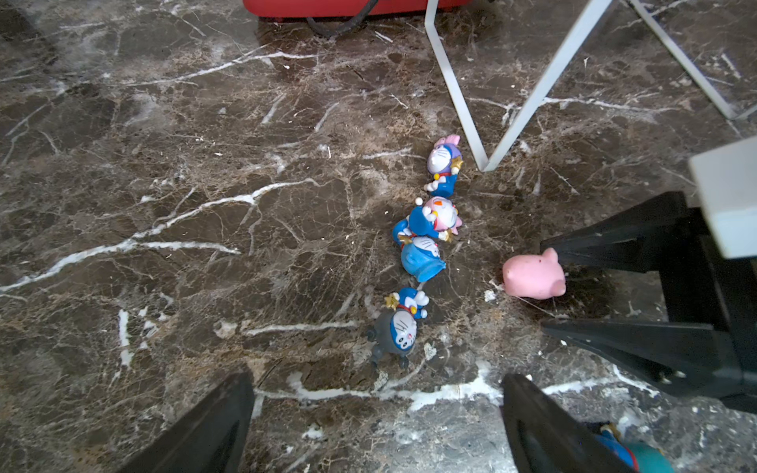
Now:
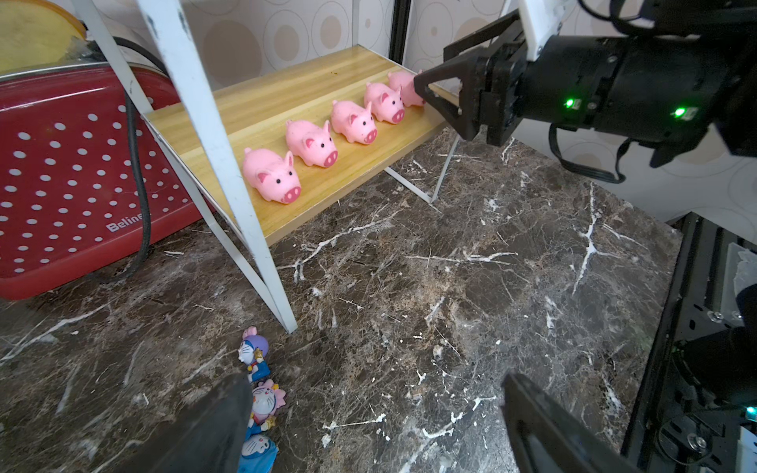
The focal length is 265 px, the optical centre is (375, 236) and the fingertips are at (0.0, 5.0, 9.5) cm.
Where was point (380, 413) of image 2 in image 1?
[562, 312]
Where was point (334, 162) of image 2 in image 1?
out of view
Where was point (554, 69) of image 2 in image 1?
out of view
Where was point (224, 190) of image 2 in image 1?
out of view
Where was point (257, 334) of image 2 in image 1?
[456, 146]
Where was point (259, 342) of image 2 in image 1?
[458, 153]
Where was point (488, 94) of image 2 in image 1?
out of view
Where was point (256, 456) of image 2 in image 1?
[428, 255]
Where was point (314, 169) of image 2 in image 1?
out of view
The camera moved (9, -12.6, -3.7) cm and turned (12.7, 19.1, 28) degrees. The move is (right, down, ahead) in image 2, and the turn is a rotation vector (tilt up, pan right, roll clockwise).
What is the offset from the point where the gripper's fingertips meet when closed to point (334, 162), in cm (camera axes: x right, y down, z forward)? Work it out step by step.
Match in image 1: out of view, so can't triangulate
Depth ≈ 23.6 cm
Right of the camera ≈ -3.6 cm
Down from the camera ≈ -6.1 cm
From the fingertips = (right, down, depth) - fingertips = (-3.6, -6.1, 23.6) - (0.0, 5.0, 9.5) = (-3.6, -11.1, 14.1) cm
Would closing now pinch that exact spot? no
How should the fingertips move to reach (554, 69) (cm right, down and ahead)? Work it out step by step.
Match in image 1: out of view, so can't triangulate
Depth ≈ 19.1 cm
Right of the camera ≈ 13.0 cm
Down from the camera ≈ -11.3 cm
From the fingertips = (right, down, depth) - fingertips = (13.0, -11.3, 19.1) - (0.0, 5.0, 9.5) = (13.0, -16.3, 9.6) cm
Would closing now pinch that exact spot? no
